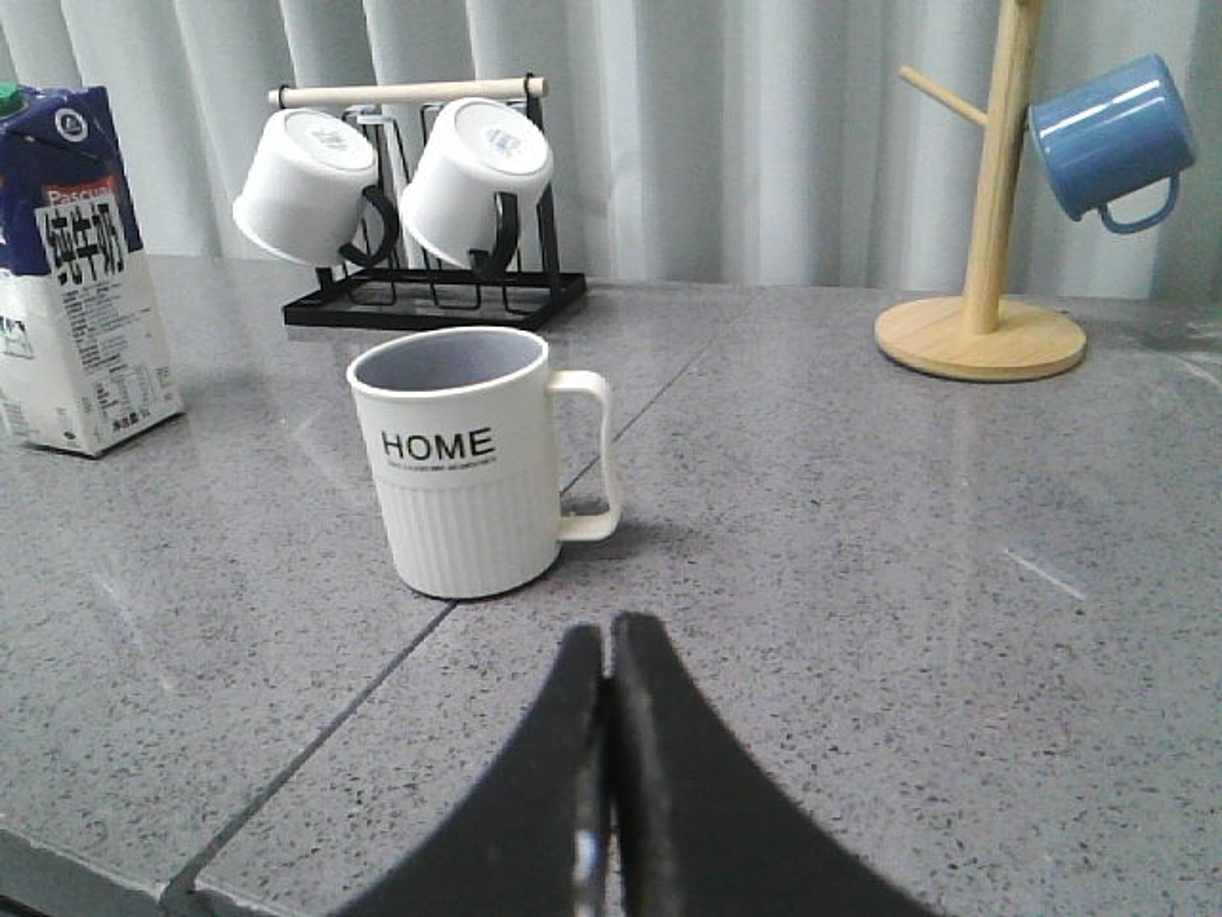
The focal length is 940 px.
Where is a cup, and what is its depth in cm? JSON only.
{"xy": [451, 400], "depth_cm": 35.4}
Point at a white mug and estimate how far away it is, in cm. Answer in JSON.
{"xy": [485, 161], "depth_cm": 61.9}
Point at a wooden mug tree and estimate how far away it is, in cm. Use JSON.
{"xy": [978, 335], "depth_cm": 60.7}
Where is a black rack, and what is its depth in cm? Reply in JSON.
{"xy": [401, 297], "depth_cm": 79.9}
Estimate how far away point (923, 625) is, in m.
0.362
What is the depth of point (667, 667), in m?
0.099
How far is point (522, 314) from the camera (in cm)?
72.7
